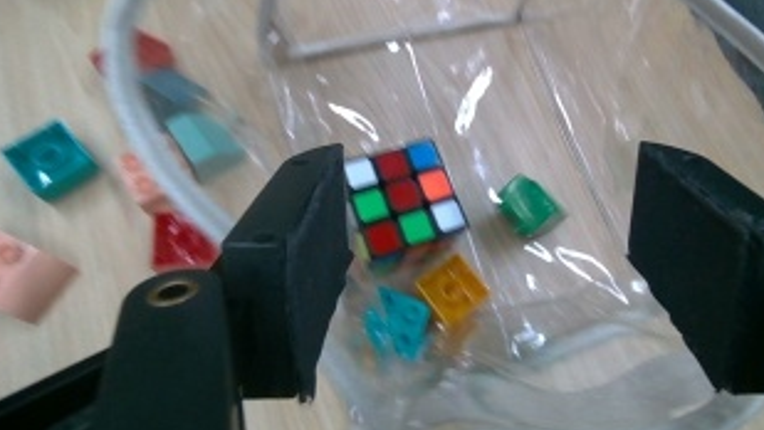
Query: In the frame, which way do you look from the colour cube located at [404, 201] to find the orange brick located at [453, 287]: down or up?
Result: Down.
Query: Is the green brick located at [530, 206] too wide to be grasped by fingers that can open only to 2 cm? Reply YES or NO.
Result: YES.
Query: To bring the green brick located at [530, 206] to the teal brick located at [399, 322], is the motion to the right or to the left in the image?
Result: Left.
